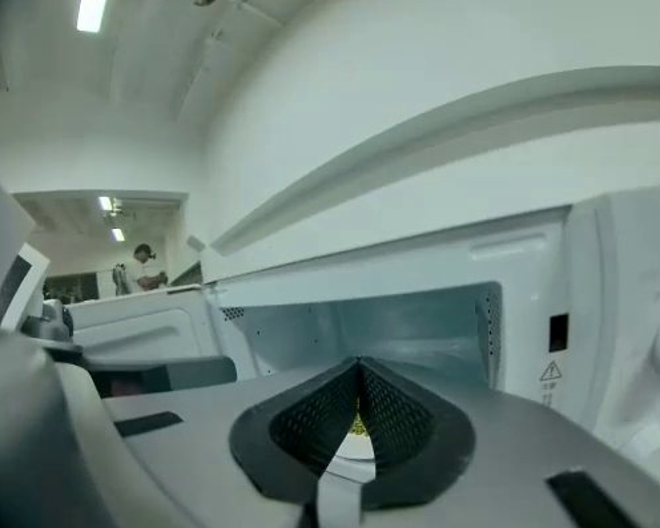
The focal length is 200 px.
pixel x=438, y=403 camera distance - 2 inches
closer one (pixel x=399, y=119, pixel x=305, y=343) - pixel x=305, y=343
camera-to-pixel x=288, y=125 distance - 41 inches
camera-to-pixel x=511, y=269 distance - 3 inches
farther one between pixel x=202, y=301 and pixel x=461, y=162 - pixel x=461, y=162
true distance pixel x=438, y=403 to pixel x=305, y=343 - 14 inches
